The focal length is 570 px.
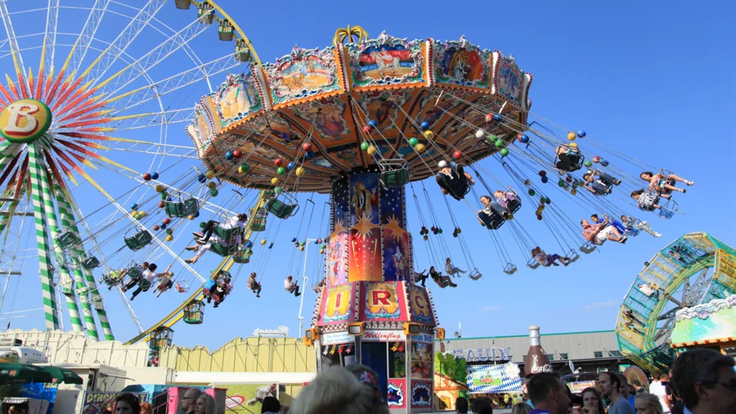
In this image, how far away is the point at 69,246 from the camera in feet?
55.3

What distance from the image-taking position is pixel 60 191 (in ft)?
67.4

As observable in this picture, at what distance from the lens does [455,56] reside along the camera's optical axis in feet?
40.4

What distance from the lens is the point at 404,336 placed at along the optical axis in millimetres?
13148

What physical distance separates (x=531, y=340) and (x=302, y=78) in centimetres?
797

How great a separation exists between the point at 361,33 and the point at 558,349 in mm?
36735

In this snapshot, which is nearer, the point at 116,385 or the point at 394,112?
the point at 394,112

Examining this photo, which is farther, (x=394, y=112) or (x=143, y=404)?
(x=394, y=112)

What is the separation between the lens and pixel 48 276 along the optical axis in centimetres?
1911

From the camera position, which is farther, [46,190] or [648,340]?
[648,340]

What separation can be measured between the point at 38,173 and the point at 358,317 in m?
13.4

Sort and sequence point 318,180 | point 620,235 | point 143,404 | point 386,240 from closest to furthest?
point 143,404, point 620,235, point 386,240, point 318,180

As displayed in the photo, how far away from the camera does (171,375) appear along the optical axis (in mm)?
22562

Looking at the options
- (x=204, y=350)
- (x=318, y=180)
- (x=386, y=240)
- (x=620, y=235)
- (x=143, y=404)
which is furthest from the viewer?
(x=204, y=350)

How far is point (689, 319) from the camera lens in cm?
1816

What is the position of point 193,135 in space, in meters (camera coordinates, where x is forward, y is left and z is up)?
(15.11, 4.65, 1.91)

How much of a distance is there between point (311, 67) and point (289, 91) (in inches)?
28.9

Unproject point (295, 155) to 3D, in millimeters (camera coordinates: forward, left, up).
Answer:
(15109, 1929, 1384)

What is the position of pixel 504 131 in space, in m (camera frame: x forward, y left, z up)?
(14.97, -3.62, 2.00)

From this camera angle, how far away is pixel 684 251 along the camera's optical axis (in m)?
29.5

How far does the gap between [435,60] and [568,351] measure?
37.6 meters

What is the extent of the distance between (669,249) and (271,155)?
2398 cm

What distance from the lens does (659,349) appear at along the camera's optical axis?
2822cm
